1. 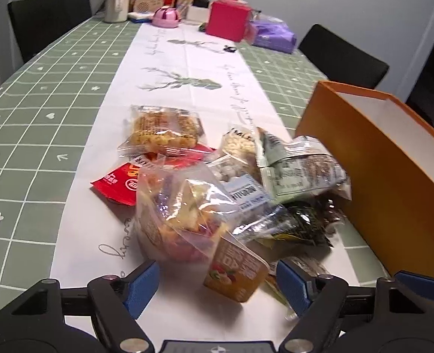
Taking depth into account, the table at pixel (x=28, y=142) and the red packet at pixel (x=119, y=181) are 155 millimetres apart.
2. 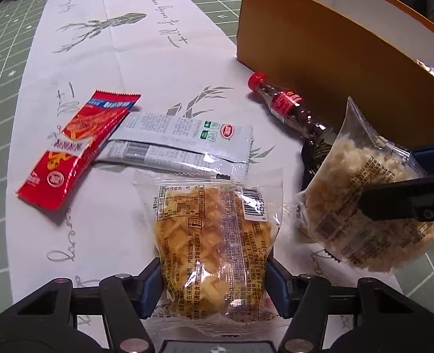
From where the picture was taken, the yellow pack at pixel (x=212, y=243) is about 141 millimetres away.
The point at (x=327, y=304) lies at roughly 78 millimetres from the camera.
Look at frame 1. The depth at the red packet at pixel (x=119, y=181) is 270 millimetres.
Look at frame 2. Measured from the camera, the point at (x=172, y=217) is 153 millimetres away.
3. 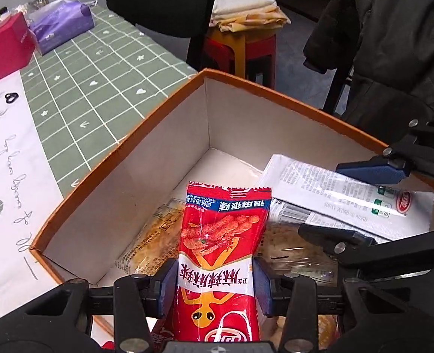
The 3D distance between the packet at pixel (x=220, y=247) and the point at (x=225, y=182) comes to 161 millimetres.
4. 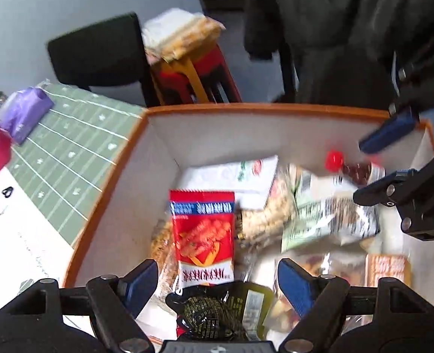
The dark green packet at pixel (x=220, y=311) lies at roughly 211 millimetres from the camera.
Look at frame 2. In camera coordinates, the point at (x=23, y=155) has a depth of 235 millimetres.
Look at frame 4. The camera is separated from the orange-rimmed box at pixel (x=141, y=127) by 296 millimetres.
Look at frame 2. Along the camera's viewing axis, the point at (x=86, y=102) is 269 millimetres out.
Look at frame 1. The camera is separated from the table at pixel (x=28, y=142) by 301 millimetres.
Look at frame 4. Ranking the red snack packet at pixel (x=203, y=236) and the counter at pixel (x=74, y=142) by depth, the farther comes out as the counter.
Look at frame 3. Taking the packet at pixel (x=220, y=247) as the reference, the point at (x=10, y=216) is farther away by 141 millimetres.
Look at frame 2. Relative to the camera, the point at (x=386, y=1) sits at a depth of 293 millimetres.
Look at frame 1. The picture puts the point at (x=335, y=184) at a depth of 286 millimetres.
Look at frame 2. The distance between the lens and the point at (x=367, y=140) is 127 millimetres.
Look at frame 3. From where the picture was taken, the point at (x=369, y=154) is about 206 millimetres away.
